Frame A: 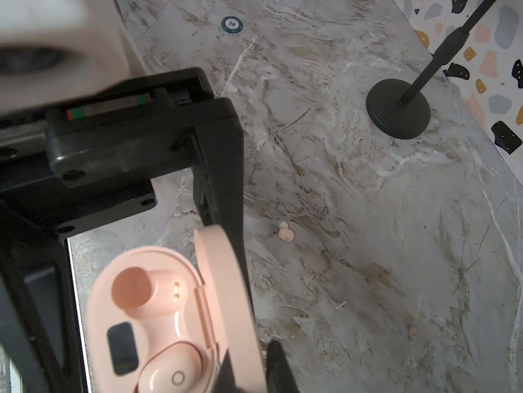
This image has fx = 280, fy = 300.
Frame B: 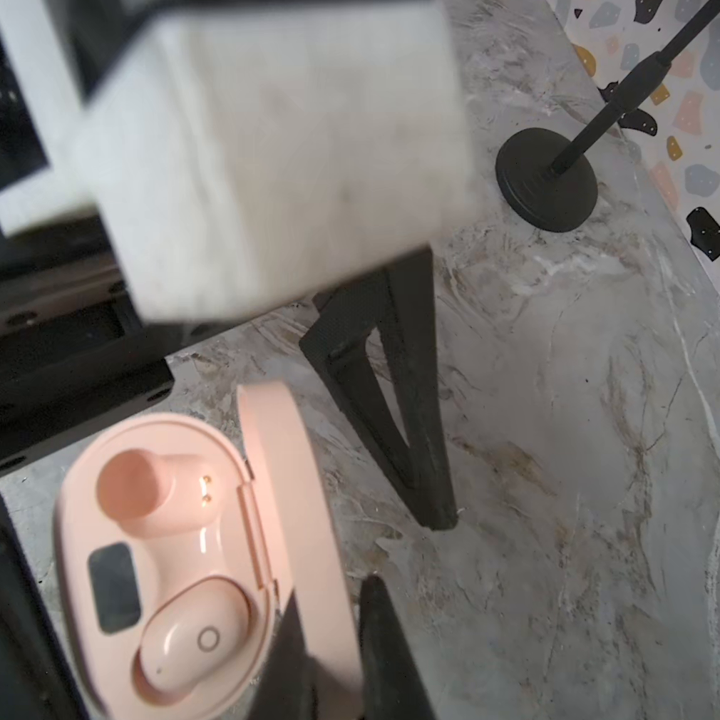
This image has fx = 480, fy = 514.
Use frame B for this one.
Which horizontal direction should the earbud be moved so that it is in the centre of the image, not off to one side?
right
